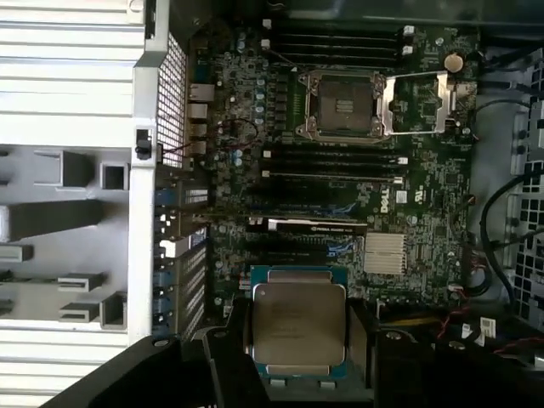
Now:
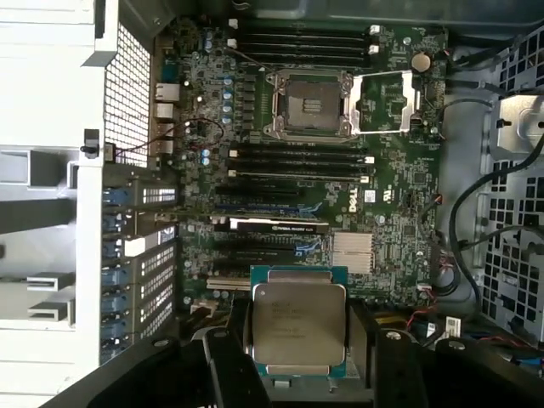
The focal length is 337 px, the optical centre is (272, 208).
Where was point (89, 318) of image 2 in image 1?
[140, 319]
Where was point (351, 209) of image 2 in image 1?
[383, 210]
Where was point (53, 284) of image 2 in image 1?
[83, 285]
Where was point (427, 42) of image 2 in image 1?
[460, 43]
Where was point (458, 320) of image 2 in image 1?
[493, 321]
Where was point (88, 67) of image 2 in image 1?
[141, 68]
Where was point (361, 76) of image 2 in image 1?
[394, 77]
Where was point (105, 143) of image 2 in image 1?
[157, 144]
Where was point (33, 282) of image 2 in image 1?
[64, 283]
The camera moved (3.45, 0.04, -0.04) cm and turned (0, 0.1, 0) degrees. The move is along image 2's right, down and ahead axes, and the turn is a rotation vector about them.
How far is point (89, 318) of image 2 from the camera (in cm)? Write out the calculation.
In image 1: (140, 319)
Lens distortion: small
Without the rotation = (140, 319) rotated by (0, -0.1, 0) degrees = (139, 319)
Parallax in x = 139 − 89 = 50 px
Pixels from centre = 139 − 272 = -133 px
Depth = (focal length × move right − pixels from centre × move ahead) / parallax = (337 × 3.45 − (-133) × (-0.04)) / 50 = (1162.65 − 5.32) / 50 = 1157.33 / 50 = 23.1 cm
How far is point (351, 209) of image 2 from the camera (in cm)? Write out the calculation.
In image 1: (383, 210)
Lens distortion: small
Without the rotation = (383, 210) rotated by (0, -0.1, 0) degrees = (382, 210)
Parallax in x = 382 − 351 = 31 px
Pixels from centre = 382 − 272 = 110 px
Depth = (focal length × move right − pixels from centre × move ahead) / parallax = (337 × 3.45 − 110 × (-0.04)) / 31 = (1162.65 − (-4.4)) / 31 = 1167.05 / 31 = 37.6 cm
